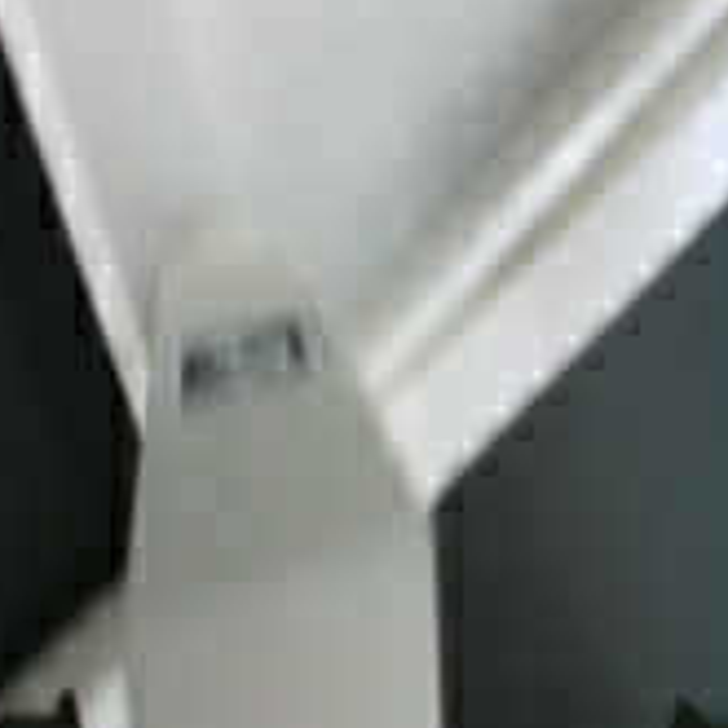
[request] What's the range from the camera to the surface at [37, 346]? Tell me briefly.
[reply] Its depth is about 7.2 inches.
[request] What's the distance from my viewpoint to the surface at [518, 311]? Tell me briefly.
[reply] 8.0 inches or so.
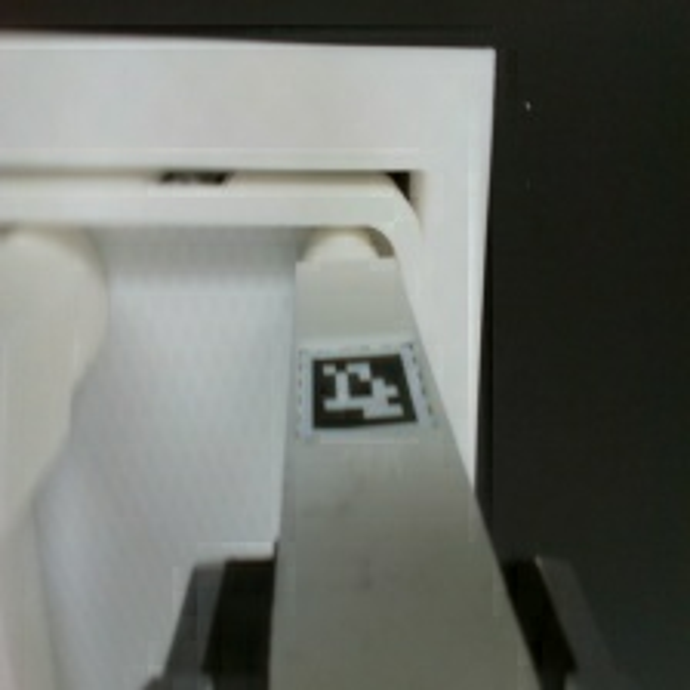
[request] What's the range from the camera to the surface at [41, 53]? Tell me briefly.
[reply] Its depth is about 5.6 inches.
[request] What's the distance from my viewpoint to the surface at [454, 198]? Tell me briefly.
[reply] 6.1 inches or so.
